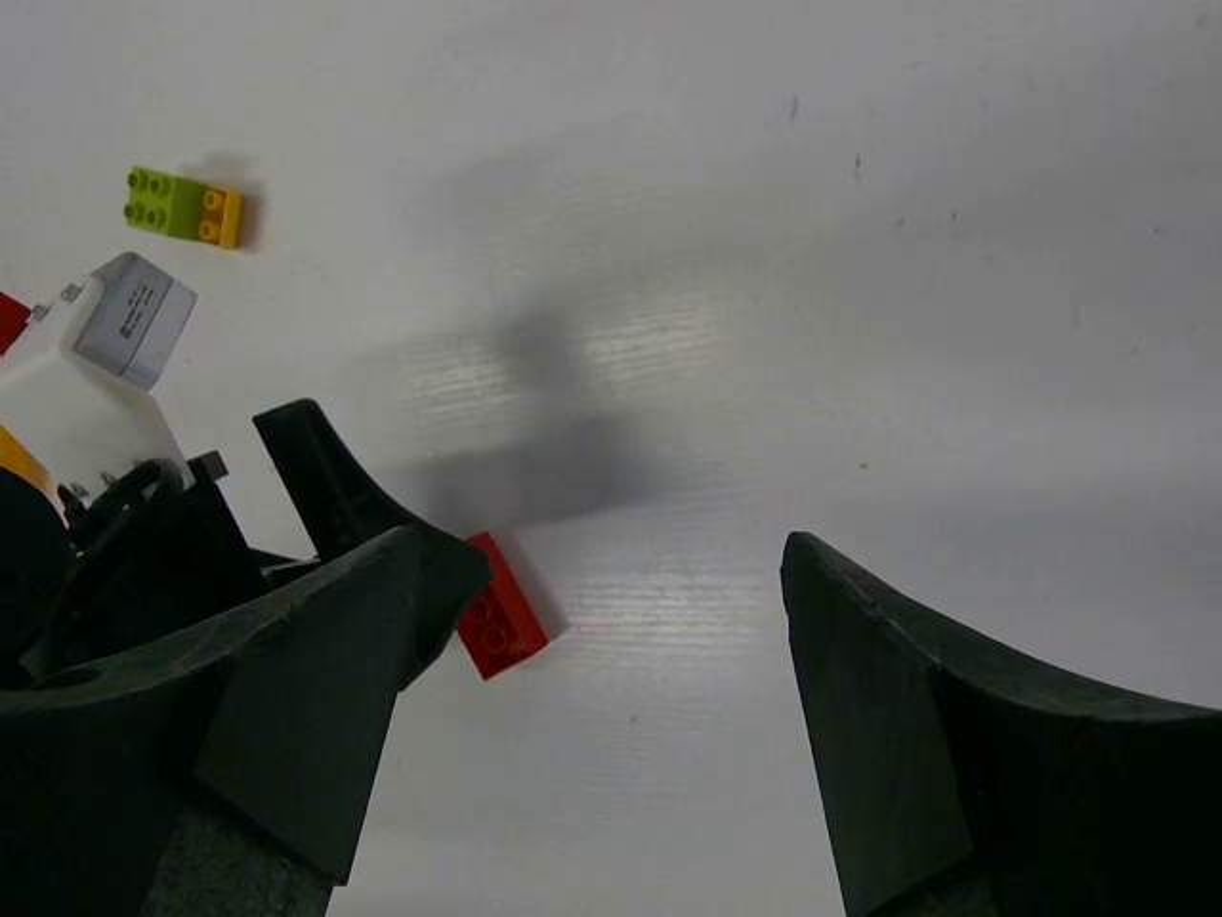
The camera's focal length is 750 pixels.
To slide the red lego @ 503,635 away from the green brick @ 163,201, which way do I push it, right or left, from the camera's view?
(A) right
(B) left
Answer: A
Hooking the green brick @ 163,201 and towing it rightward across the picture would take it which way, away from the centre or toward the centre?
(A) away from the centre
(B) toward the centre
Answer: B
